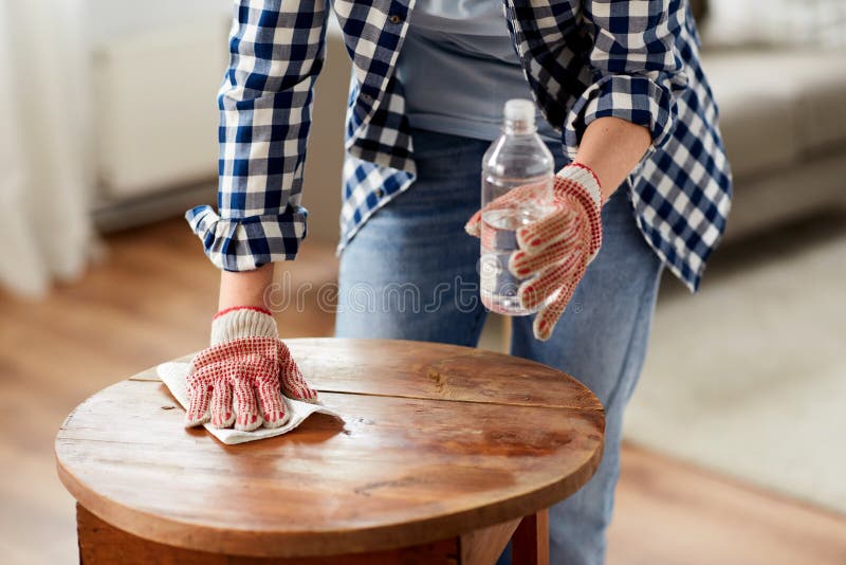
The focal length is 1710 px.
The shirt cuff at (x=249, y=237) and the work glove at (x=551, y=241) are 1.2 feet apart.
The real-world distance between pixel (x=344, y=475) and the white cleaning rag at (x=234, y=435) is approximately 0.4 feet.
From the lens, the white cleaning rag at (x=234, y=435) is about 5.5 feet away.
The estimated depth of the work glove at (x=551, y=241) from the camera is 5.4 feet.
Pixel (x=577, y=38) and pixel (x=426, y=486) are 1.8 feet apart.
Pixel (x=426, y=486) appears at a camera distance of 5.2 feet.
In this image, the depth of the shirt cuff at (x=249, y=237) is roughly 6.0 feet.
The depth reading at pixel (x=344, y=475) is 5.3 feet.
